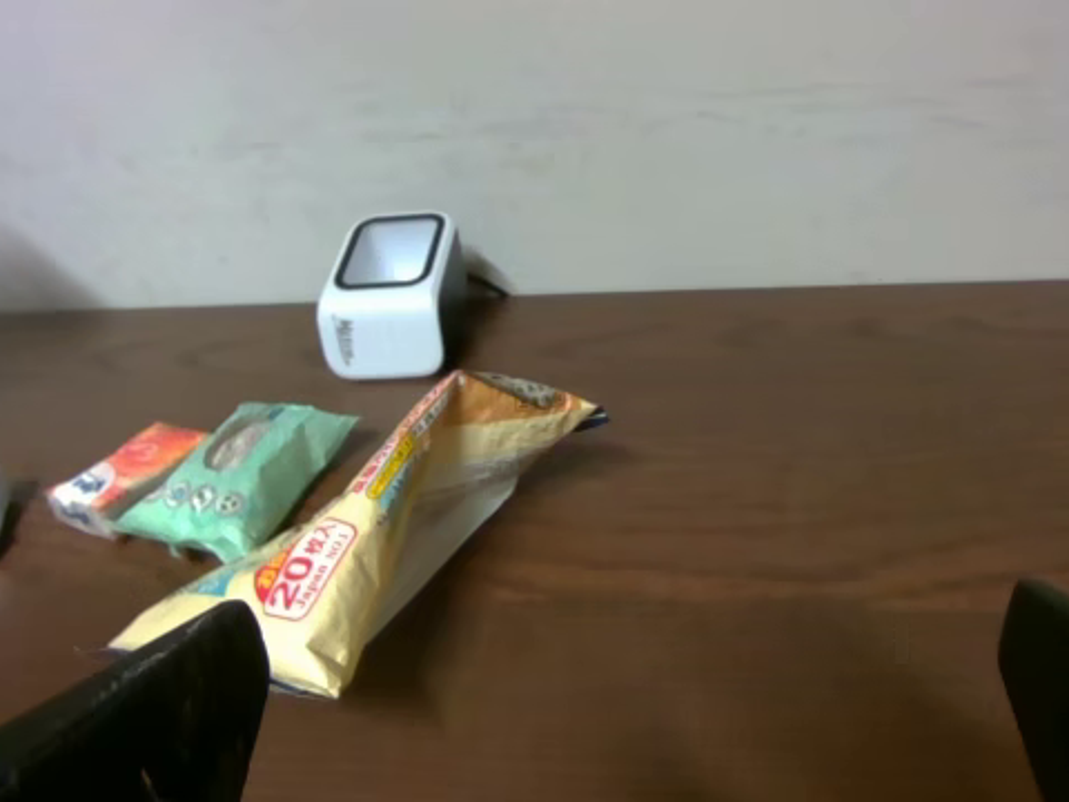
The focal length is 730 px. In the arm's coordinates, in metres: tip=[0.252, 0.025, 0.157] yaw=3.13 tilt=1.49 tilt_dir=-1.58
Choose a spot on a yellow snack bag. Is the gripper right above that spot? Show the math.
Yellow snack bag: pixel (337, 575)
Where the gripper would land: below the picture
Gap right in the picture ~ -0.105 m
Gap up in the picture ~ 0.121 m
Picture right, in the arm's axes = (cos(yaw), sin(yaw)) = (cos(3.13), sin(3.13)) = (-1.000, 0.012)
Picture up, in the arm's axes = (-sin(yaw), cos(yaw)) = (-0.012, -1.000)
Move = gap right * picture right + gap up * picture up = -0.105 * (-1.000, 0.012) + 0.121 * (-0.012, -1.000) = (0.104, -0.122) m
Goal = tip + move = (0.252, 0.025) + (0.104, -0.122) = (0.356, -0.097) m
Length of the move = sqrt(0.104**2 + (-0.122)**2) = 0.160 m
Lined up (within 0.02 m)? 0.160 >= 0.02, so no
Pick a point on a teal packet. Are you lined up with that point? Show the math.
Teal packet: pixel (217, 509)
Where the gripper would land: below the picture
Gap right in the picture ~ -0.212 m
Gap up in the picture ~ 0.218 m
Picture right, in the arm's axes = (cos(yaw), sin(yaw)) = (cos(3.13), sin(3.13)) = (-1.000, 0.012)
Picture up, in the arm's axes = (-sin(yaw), cos(yaw)) = (-0.012, -1.000)
Move = gap right * picture right + gap up * picture up = -0.212 * (-1.000, 0.012) + 0.218 * (-0.012, -1.000) = (0.209, -0.221) m
Goal = tip + move = (0.252, 0.025) + (0.209, -0.221) = (0.461, -0.196) m
Length of the move = sqrt(0.209**2 + (-0.221)**2) = 0.304 m
Lined up (within 0.02 m)? 0.304 >= 0.02, so no
